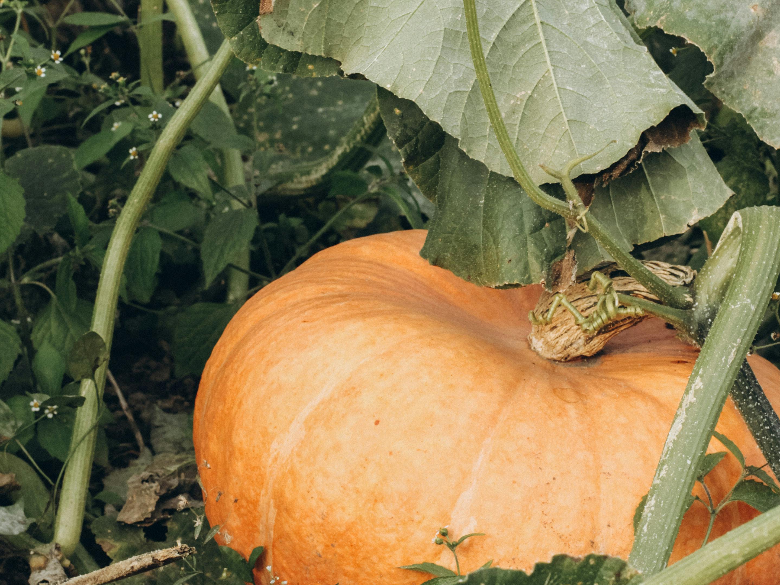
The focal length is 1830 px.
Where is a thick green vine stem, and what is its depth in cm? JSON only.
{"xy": [109, 296], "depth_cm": 110.2}
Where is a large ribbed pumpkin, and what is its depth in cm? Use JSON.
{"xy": [455, 437], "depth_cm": 99.8}
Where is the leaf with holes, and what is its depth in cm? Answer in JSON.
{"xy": [427, 32], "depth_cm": 100.9}
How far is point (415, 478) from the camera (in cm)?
99.0
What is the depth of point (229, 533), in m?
1.053
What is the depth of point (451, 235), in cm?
104.8
